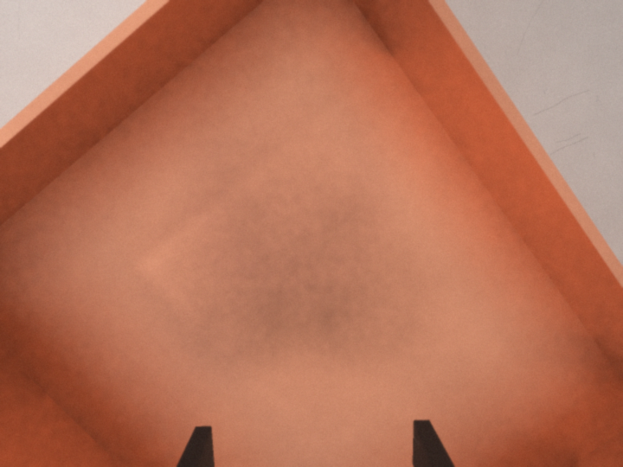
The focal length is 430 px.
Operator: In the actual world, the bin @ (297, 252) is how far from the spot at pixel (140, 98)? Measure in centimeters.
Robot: 8.4 cm
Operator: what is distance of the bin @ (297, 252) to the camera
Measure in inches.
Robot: 7.0 in
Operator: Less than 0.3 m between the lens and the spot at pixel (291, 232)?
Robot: yes
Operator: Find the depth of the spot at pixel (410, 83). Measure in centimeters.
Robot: 16.9 cm
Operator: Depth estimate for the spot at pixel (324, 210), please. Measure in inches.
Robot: 6.9 in
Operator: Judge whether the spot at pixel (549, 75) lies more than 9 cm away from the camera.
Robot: yes
